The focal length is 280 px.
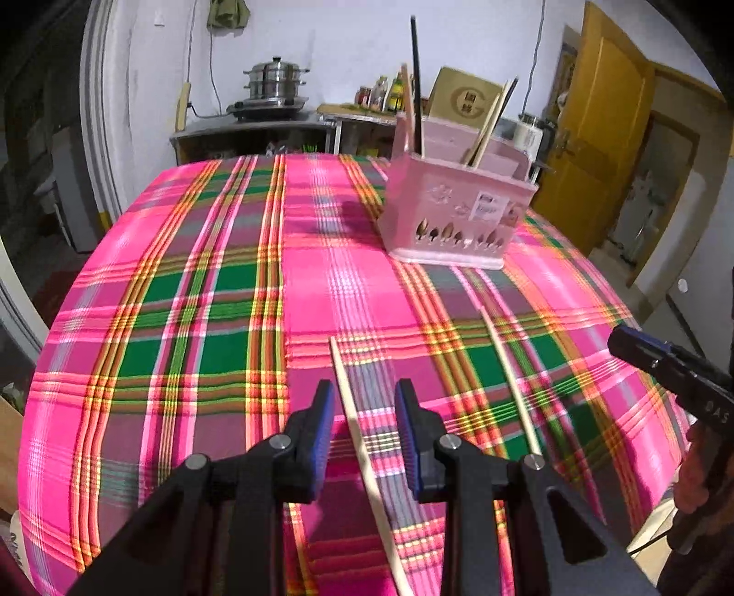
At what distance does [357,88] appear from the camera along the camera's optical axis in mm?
1160

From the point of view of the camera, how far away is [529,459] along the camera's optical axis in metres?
0.065

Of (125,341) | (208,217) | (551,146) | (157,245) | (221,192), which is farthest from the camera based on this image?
(551,146)

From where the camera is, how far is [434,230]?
269mm

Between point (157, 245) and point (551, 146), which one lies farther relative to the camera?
point (551, 146)

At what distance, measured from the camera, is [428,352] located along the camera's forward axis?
8.15 inches

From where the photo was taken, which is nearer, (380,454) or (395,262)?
(380,454)

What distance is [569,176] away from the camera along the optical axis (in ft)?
3.801

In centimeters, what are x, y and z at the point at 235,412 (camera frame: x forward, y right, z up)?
(15.3, -7.8, -6.0)

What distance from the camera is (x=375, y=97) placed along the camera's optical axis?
118.3cm

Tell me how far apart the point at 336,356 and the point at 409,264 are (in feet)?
0.442

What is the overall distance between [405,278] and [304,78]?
1.519 meters

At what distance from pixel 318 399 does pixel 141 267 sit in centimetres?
26.1

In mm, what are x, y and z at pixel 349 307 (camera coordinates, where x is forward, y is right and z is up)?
(227, -11, 6)

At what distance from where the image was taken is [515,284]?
28.6cm

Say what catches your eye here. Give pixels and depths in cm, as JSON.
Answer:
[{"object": "pale chopstick", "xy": [355, 427], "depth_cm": 16.1}, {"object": "plaid-covered counter", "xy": [183, 294], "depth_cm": 21.1}]

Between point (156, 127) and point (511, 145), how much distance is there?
47.63 inches

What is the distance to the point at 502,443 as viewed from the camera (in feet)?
0.529
